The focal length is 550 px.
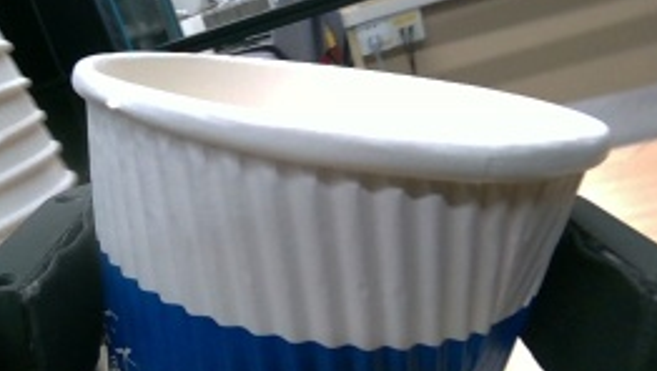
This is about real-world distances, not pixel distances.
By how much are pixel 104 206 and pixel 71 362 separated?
24mm

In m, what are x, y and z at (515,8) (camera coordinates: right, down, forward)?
(0.470, -0.451, 1.451)

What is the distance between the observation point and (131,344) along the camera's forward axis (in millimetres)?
69

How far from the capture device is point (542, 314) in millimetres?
90

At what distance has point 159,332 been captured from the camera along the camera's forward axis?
0.212 feet

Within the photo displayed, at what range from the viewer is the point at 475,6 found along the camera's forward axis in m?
1.454

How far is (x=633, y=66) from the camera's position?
4.878 feet

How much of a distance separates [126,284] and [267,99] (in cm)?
8.0

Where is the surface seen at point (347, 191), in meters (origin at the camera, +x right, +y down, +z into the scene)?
(0.002, 0.001, 0.054)

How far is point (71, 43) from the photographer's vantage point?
4.483 ft

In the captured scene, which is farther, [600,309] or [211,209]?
[600,309]

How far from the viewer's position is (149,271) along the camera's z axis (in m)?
0.063

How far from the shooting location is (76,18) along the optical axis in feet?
4.443

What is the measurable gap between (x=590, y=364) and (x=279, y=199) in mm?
54

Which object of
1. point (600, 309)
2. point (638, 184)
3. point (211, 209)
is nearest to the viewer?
point (211, 209)

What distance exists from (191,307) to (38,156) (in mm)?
175

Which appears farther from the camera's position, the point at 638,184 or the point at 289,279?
the point at 638,184

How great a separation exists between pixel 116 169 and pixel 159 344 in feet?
0.073

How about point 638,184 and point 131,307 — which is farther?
point 638,184

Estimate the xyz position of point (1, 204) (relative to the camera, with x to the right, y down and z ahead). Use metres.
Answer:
(-0.123, 0.007, 0.191)

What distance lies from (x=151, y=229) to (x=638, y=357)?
0.204ft

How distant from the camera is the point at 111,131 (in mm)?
60

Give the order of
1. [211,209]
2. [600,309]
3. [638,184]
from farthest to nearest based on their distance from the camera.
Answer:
1. [638,184]
2. [600,309]
3. [211,209]
